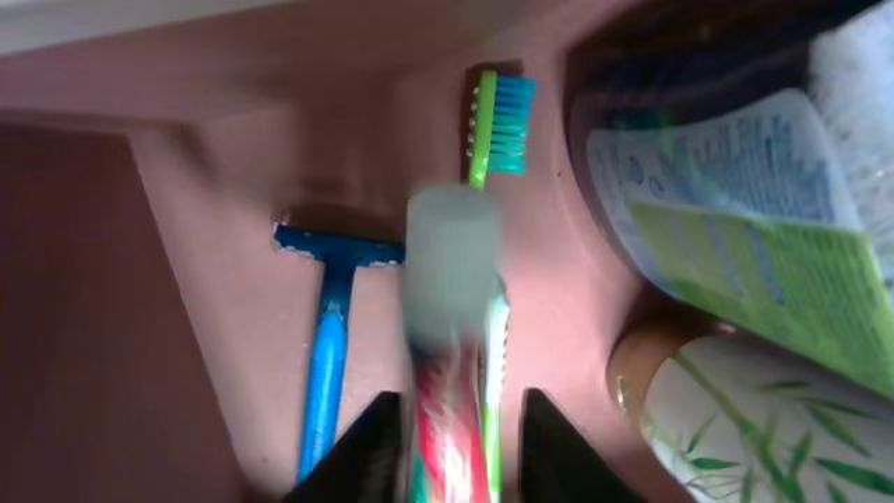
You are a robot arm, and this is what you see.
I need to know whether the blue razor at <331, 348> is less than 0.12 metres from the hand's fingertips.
yes

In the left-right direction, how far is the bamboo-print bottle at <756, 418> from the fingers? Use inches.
right 3.0 inches

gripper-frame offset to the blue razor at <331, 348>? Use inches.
left 1.5 inches, then down 0.8 inches, then forward 1.8 inches

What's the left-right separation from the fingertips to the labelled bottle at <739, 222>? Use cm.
right 5.7 centimetres

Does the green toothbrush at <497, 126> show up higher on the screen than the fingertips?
yes

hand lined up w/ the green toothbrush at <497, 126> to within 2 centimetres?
no

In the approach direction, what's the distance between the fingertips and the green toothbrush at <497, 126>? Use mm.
73 millimetres

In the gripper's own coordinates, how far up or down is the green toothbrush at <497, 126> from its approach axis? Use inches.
up 1.8 inches

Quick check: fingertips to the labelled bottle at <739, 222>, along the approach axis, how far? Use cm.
1.0 centimetres

